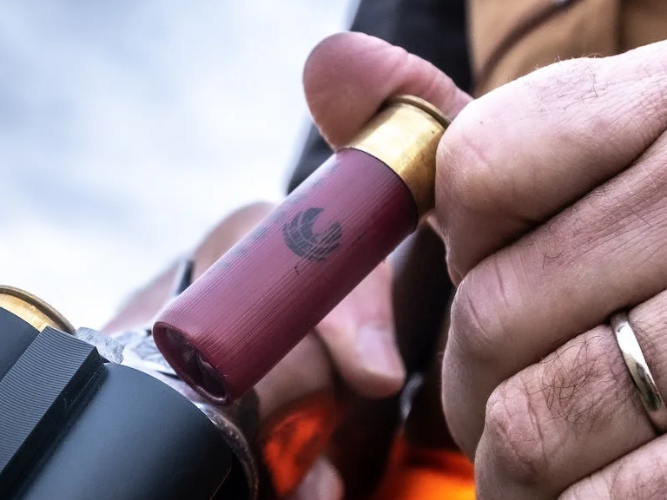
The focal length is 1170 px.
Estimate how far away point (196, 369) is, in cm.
20.5
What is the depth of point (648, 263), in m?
0.18
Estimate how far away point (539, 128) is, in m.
0.18
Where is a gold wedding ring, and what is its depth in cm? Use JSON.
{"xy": [641, 373], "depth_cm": 17.5}
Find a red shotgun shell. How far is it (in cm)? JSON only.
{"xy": [304, 257], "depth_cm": 20.3}
